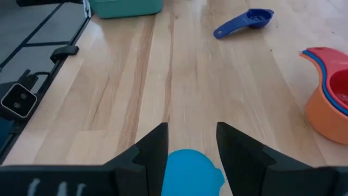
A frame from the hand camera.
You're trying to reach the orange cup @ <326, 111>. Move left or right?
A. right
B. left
A

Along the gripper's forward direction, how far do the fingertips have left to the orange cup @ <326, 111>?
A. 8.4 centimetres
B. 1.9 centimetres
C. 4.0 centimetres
A

